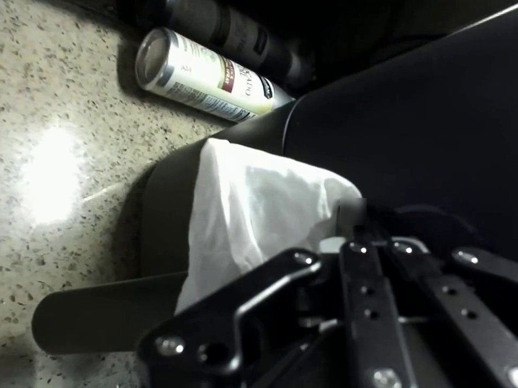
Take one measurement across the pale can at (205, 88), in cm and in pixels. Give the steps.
Actual span ≈ 5.2 cm
Opposite edges: (196, 108), (222, 56)
Span in the image = sqrt((222 - 196)^2 + (108 - 56)^2) = 58 px
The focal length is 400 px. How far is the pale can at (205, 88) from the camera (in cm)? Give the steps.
Distance from the camera = focal length * actual span / span in the image = 400 * 5.2 / 58 = 35.9 cm
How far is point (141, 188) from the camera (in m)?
0.319
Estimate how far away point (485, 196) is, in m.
0.149
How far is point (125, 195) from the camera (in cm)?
30.7
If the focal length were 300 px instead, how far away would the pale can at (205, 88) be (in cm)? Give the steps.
Distance from the camera = focal length * actual span / span in the image = 300 * 5.2 / 58 = 26.9 cm
